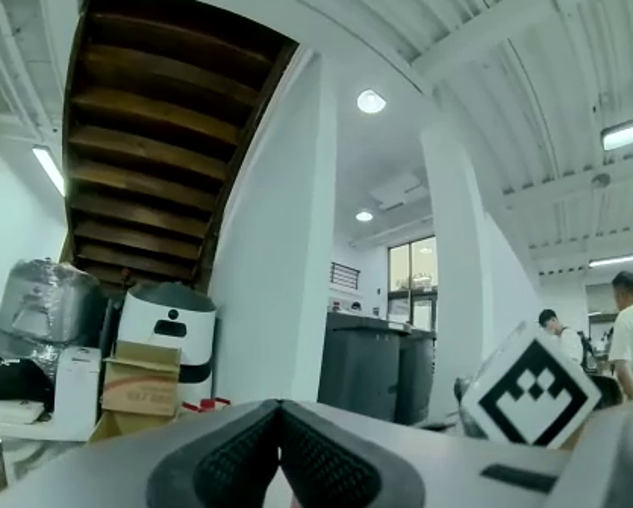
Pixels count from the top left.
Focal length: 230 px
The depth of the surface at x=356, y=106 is 420.6 cm.
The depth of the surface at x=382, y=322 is 94.7 cm.
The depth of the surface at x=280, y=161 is 117.0 cm.
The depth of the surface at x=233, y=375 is 96.4 cm.
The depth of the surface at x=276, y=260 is 89.3 cm.
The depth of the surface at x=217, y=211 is 172.2 cm.
